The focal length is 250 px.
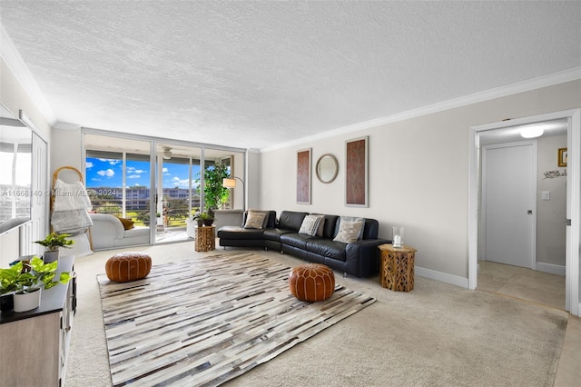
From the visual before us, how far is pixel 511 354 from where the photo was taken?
6.39ft

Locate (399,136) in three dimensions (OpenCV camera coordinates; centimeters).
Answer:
(178, -92, 406)

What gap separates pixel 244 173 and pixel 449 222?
5.39 metres

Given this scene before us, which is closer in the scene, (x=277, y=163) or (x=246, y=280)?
(x=246, y=280)

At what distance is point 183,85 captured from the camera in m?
3.03

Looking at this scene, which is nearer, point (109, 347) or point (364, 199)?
point (109, 347)

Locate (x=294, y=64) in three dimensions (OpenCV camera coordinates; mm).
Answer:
(41, -1291, 2514)

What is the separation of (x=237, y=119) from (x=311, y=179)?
2.13 metres

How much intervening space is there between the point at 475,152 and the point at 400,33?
2150 millimetres

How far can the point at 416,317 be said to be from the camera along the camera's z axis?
250cm

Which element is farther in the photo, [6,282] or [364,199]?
[364,199]

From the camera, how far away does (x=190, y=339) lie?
2.10m

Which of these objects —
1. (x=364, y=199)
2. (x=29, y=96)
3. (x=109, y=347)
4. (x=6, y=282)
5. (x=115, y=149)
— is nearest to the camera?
(x=6, y=282)

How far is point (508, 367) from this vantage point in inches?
71.1

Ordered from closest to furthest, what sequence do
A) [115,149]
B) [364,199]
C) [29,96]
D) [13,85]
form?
[13,85], [29,96], [364,199], [115,149]

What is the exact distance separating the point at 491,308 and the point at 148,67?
14.7ft

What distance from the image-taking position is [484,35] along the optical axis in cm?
203

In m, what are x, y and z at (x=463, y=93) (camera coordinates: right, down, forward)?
(2.21, -1.28, 3.19)

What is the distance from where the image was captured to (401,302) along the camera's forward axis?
285cm

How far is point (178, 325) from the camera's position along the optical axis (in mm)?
2314

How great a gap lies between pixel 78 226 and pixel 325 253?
455 centimetres

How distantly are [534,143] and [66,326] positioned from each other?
6.61m

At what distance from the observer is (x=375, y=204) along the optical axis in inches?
174
